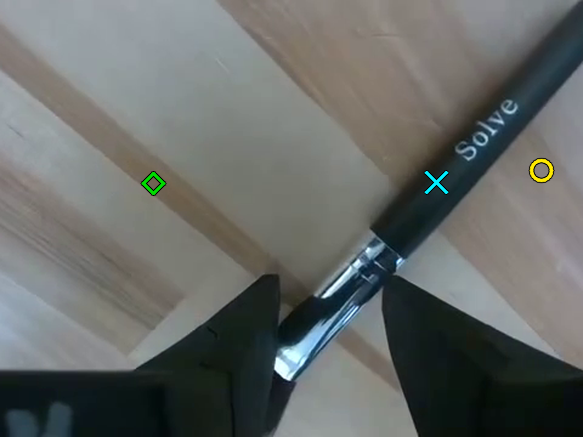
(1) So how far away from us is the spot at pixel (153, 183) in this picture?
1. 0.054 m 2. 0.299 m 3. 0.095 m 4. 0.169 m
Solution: 3.
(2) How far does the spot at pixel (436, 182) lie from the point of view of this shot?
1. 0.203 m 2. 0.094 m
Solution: 2.
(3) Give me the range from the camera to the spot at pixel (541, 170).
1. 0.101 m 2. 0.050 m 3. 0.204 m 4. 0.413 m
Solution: 1.
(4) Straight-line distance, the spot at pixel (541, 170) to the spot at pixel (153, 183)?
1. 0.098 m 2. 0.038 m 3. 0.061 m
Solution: 1.
